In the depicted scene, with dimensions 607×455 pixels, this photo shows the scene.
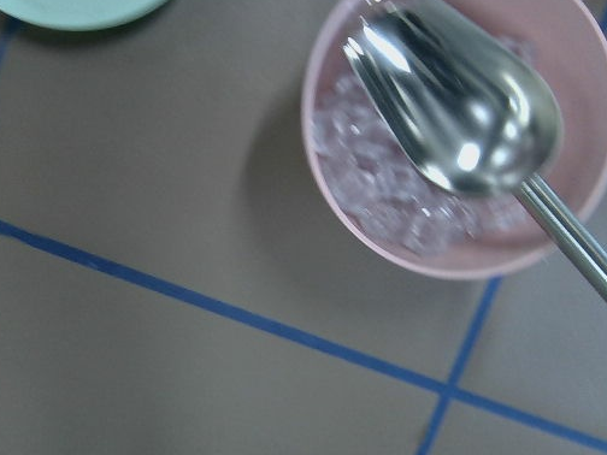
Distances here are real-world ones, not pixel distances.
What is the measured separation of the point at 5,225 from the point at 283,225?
19.5 cm

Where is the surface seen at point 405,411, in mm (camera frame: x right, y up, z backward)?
(79, -143, -439)

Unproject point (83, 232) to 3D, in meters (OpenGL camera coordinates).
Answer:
(-0.154, -0.004, -0.384)

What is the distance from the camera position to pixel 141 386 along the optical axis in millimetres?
397

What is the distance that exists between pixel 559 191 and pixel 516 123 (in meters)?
0.075

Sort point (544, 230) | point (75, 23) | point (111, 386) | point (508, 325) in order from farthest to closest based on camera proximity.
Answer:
point (508, 325) > point (111, 386) > point (75, 23) > point (544, 230)

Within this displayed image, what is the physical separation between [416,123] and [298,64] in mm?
118

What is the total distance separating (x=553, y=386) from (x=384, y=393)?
143 mm

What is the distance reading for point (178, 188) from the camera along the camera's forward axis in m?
0.396

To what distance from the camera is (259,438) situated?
1.365ft

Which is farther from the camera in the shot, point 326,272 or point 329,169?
point 326,272

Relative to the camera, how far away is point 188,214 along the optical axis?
398mm

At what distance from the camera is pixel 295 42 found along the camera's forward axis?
1.342 feet

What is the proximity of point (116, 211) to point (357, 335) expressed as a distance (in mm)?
201

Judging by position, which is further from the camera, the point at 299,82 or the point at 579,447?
the point at 579,447

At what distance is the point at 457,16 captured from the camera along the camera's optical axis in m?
0.337

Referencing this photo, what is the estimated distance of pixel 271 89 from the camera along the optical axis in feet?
1.334

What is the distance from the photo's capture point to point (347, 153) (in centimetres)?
36.6

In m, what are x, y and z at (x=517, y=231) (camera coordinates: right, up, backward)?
(0.141, -0.003, -0.377)

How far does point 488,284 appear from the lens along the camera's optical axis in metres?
0.448

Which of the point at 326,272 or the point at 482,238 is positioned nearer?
the point at 482,238

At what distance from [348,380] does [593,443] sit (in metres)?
0.220

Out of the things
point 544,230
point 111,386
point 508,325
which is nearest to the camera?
point 544,230
